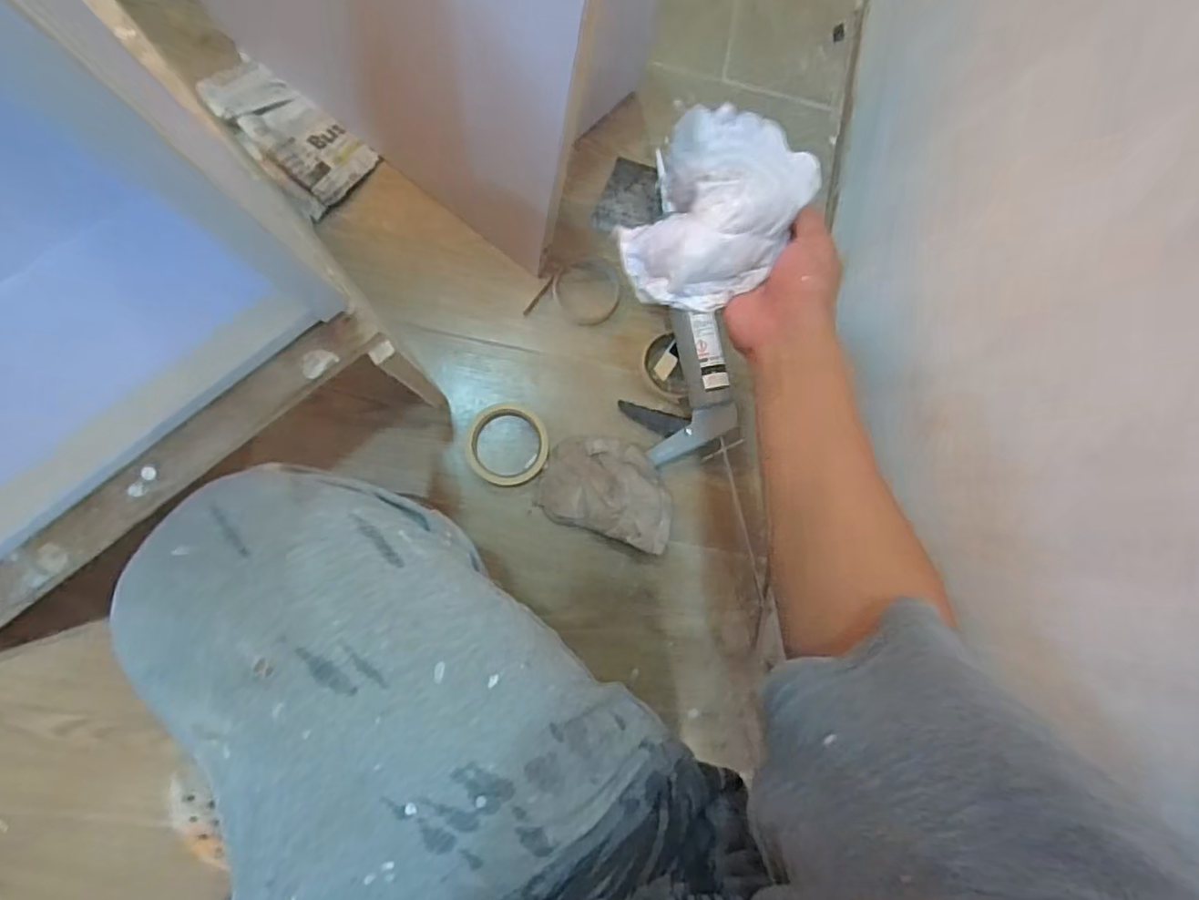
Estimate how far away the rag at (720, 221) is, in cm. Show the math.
Endpoints: (762, 116), (659, 305)
Real size ≈ 16.8 cm
Size in pixels = √((762 − 659)² + (305 − 116)²) = 215 px
Focal length ≈ 610 px
Depth = focal length × real size ÷ size in pixels = 610 × 16.8 ÷ 215 = 47.7 cm
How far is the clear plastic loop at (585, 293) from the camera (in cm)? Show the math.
Endpoints: (552, 291), (622, 291)
Real size ≈ 8.8 cm
Size in pixels = 622 − 552 = 70 px
Depth = focal length × real size ÷ size in pixels = 610 × 8.8 ÷ 70 = 76.7 cm
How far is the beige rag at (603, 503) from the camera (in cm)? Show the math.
Endpoints: (537, 481), (671, 528)
Real size ≈ 17.2 cm
Size in pixels = √((671 − 537)² + (528 − 481)²) = 142 px
Depth = focal length × real size ÷ size in pixels = 610 × 17.2 ÷ 142 = 73.9 cm
